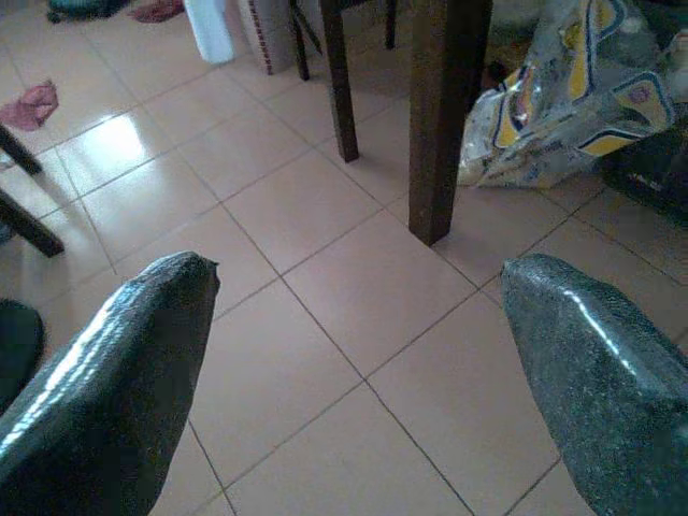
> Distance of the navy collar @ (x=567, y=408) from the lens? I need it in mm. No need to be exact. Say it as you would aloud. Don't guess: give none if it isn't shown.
none
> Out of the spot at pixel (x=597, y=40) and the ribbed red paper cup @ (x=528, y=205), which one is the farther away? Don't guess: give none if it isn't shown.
none
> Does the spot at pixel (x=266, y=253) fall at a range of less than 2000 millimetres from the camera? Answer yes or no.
yes
